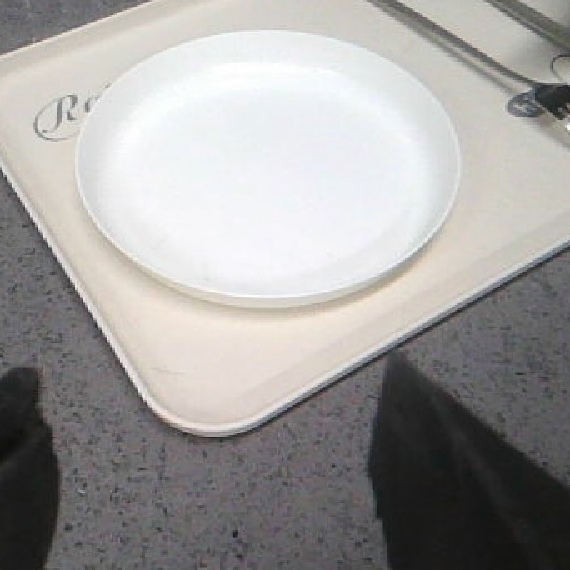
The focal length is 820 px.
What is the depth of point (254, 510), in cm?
29.5
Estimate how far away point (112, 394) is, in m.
0.33
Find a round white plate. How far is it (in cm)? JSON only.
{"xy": [270, 169], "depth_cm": 40.4}
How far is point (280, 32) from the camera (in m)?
0.46
